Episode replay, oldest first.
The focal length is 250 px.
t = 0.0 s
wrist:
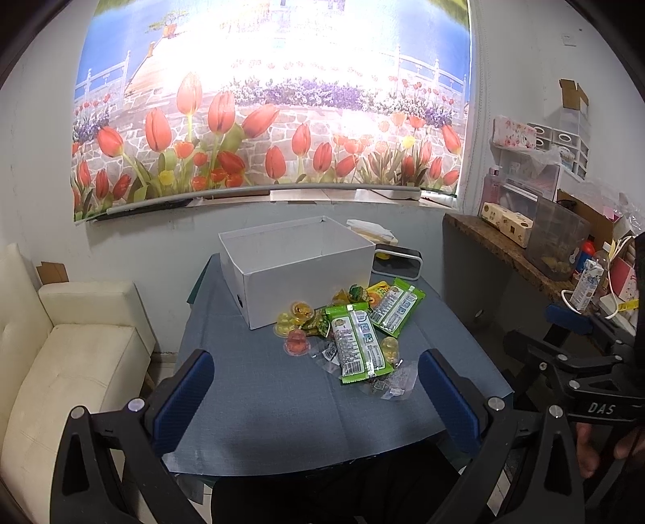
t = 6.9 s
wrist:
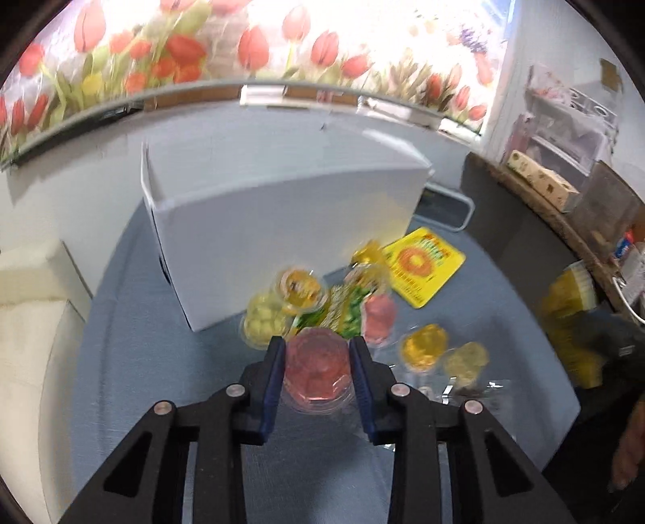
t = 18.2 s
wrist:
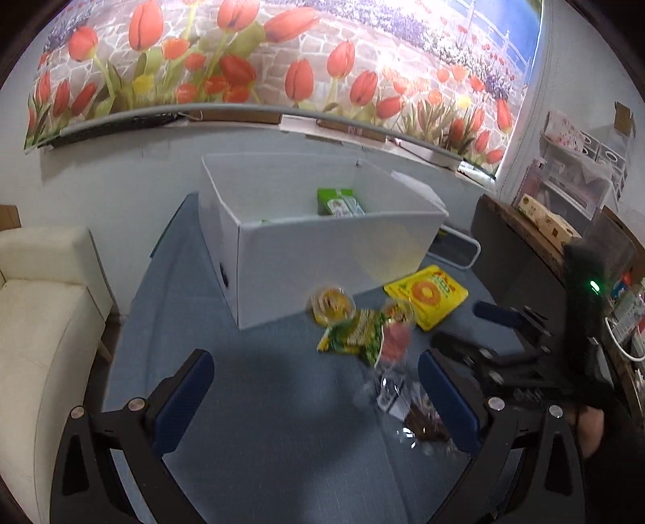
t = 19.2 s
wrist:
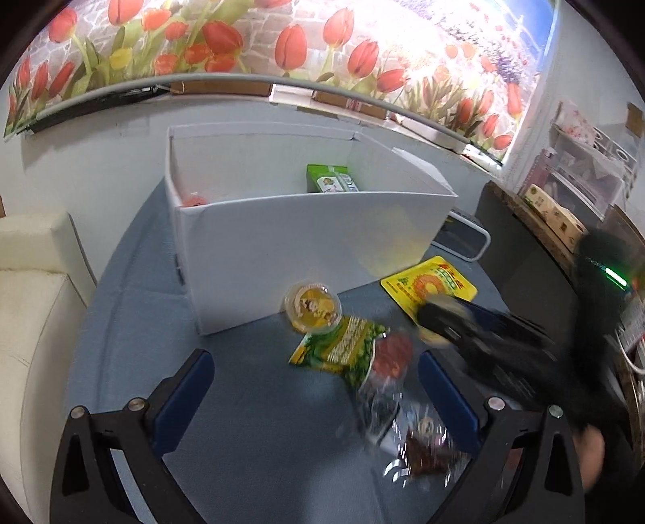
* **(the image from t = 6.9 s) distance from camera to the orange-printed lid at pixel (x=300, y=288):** 20.5 cm
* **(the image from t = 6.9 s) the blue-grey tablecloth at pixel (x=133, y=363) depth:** 15.6 cm
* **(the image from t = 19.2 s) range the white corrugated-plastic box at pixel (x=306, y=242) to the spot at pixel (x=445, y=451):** 20.7 cm
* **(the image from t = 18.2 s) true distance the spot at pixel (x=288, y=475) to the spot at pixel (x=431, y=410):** 14.9 cm
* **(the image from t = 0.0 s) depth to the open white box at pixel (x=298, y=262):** 42.6 cm
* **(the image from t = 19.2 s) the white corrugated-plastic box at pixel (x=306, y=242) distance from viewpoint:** 17.0 cm
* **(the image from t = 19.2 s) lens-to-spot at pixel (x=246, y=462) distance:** 12.8 cm
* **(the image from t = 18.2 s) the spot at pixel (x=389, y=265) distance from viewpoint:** 31.1 cm
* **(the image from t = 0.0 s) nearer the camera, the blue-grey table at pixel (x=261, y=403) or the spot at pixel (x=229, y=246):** the blue-grey table at pixel (x=261, y=403)
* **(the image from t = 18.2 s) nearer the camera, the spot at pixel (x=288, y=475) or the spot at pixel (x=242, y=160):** the spot at pixel (x=288, y=475)
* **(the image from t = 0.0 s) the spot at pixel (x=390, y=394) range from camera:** 33.1 cm
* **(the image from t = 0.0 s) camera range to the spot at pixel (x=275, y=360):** 38.4 cm
